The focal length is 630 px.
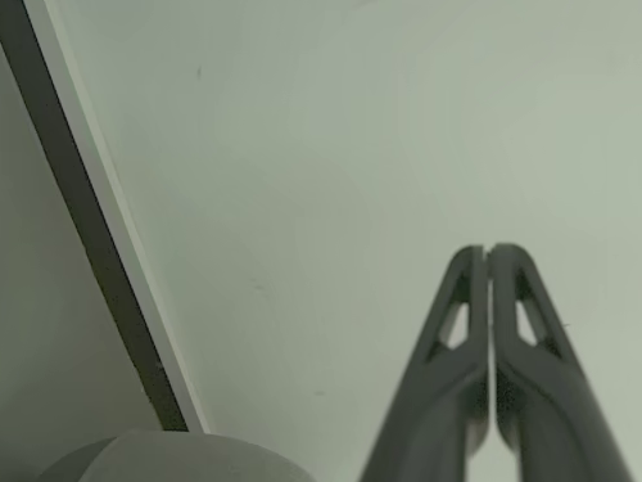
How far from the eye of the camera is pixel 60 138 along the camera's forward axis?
758 millimetres

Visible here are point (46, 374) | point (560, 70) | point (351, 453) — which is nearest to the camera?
point (560, 70)

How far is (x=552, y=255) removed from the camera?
0.699 m

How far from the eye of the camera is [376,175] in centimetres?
69.9

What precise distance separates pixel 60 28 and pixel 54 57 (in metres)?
0.030

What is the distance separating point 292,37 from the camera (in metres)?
0.631

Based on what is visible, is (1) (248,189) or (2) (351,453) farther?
(2) (351,453)

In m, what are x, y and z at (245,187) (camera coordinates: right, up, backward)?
(-0.082, 0.062, -0.749)

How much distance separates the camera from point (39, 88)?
727 millimetres

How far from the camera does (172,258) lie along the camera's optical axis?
2.747 feet

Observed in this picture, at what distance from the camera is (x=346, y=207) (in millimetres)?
733

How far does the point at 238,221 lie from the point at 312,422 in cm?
35.9

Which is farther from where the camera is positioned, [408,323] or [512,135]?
[408,323]

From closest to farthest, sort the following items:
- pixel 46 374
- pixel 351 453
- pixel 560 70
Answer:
pixel 560 70 < pixel 46 374 < pixel 351 453

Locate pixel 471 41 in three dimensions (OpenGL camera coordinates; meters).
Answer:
(0.143, 0.194, -0.584)

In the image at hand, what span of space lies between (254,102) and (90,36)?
0.562ft

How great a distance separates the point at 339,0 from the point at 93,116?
1.002 ft

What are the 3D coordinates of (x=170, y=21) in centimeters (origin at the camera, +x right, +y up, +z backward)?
(-14.5, 21.7, -65.3)

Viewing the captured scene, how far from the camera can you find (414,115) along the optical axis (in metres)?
0.645

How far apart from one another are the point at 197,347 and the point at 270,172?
12.42 inches

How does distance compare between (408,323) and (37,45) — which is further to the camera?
(408,323)

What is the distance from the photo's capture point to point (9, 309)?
2.432 ft

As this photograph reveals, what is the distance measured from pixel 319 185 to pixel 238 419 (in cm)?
44.6
